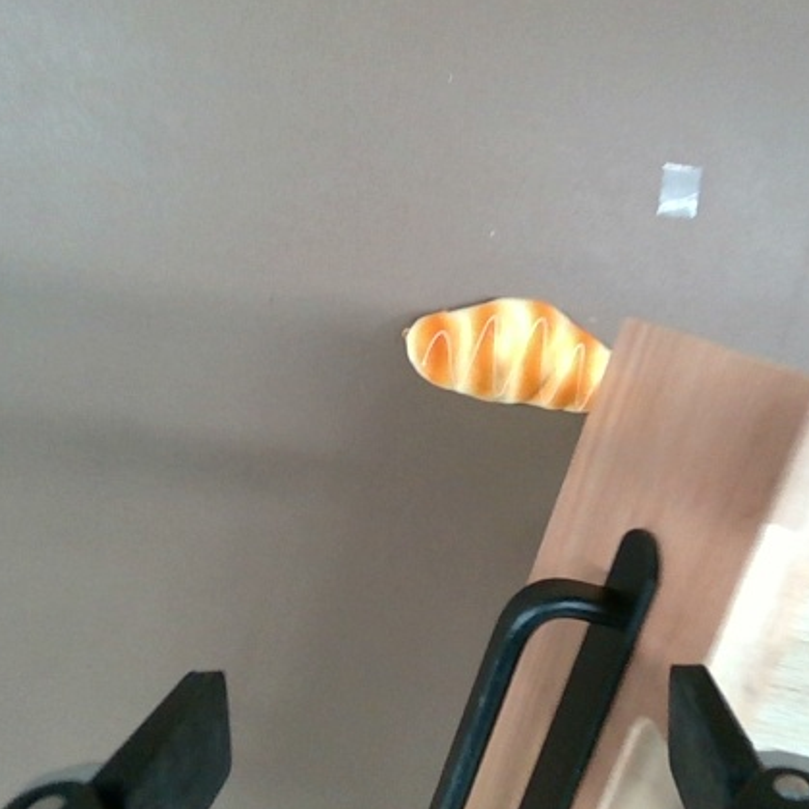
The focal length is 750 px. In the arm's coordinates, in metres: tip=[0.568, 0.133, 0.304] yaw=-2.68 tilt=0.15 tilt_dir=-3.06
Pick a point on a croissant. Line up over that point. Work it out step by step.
Croissant: at (508, 350)
Spot straight below the gripper: (408, 382)
Offset right in the picture ≈ 0.057 m
Offset up in the picture ≈ 0.024 m
Picture right, in the arm's axes = (cos(yaw), sin(yaw)) = (cos(-2.68), sin(-2.68)) = (-0.895, -0.445)
Picture up, in the arm's axes = (-sin(yaw), cos(yaw)) = (0.445, -0.895)
Move = offset right × picture right + offset up × picture up = 0.057 × (-0.895, -0.445) + 0.024 × (0.445, -0.895) = (-0.040, -0.047) m
Goal = tip + move = (0.568, 0.133) + (-0.040, -0.047) = (0.528, 0.086) m
Distance to move = √((-0.040)² + (-0.047)²) = 0.062 m
Lined up before moving (within 0.02 m)? 0.062 ≥ 0.02, so no
